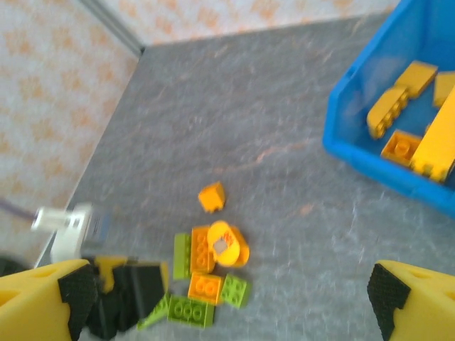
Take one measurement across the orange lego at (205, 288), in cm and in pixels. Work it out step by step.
Physical size ~ 3.4 cm
Edge pixels: (204, 301), (208, 275)
Size in pixels = sqrt((208 - 204)**2 + (301 - 275)**2) = 26 px
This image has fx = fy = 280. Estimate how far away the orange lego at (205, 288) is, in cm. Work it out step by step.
Depth = focal length * physical size / size in pixels = 280 * 3.4 / 26 = 36.6 cm
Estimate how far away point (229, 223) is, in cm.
42.4
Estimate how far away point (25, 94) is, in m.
0.616
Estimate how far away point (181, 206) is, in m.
0.482
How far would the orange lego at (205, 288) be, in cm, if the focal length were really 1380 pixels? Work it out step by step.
Depth = focal length * physical size / size in pixels = 1380 * 3.4 / 26 = 180.5 cm
